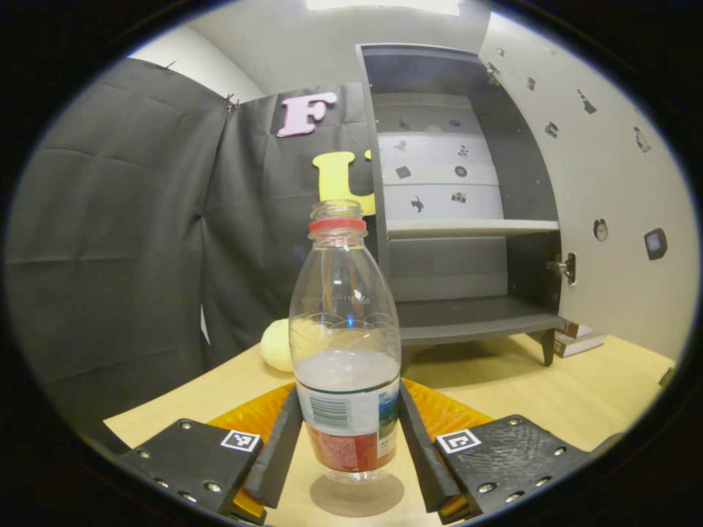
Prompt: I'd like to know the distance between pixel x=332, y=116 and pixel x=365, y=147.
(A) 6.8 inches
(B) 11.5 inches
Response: B

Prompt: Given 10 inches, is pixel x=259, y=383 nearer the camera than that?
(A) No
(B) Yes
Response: A

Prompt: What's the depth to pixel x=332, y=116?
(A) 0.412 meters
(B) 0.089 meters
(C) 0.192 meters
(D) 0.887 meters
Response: D

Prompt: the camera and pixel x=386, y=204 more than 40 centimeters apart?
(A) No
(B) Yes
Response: B

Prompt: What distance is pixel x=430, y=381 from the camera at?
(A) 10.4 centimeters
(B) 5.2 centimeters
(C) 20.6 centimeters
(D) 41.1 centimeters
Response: D

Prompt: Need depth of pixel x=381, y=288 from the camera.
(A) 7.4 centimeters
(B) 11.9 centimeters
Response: B

